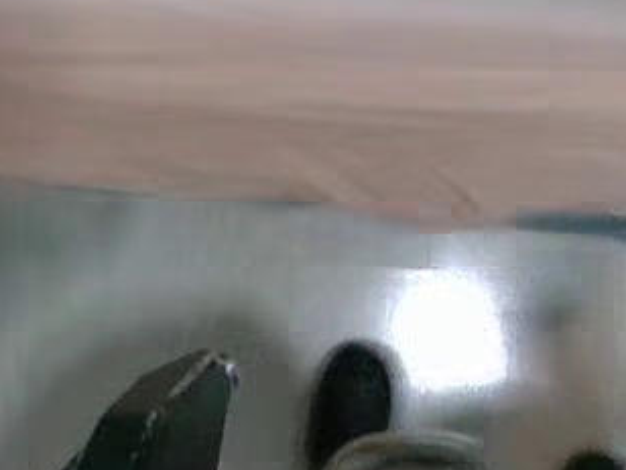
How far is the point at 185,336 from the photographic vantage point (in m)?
0.639

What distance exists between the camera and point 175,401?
3.67 inches

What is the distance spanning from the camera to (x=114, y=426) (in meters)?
0.087

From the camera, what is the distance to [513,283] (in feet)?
2.151

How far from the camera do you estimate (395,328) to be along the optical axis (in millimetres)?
653

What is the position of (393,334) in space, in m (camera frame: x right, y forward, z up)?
(0.064, 0.653, -0.079)

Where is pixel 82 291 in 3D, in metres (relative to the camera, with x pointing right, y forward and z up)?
(-0.172, 0.652, -0.044)

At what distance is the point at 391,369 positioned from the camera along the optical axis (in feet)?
2.135

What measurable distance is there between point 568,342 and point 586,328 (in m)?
0.019

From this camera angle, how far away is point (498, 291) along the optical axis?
65.6cm

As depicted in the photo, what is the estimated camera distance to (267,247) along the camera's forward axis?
2.151ft

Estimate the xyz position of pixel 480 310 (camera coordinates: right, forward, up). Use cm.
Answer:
(13.5, 65.5, -6.0)

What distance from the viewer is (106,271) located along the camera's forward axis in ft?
2.146

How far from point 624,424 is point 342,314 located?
24.5cm

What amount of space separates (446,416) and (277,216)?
0.676 ft
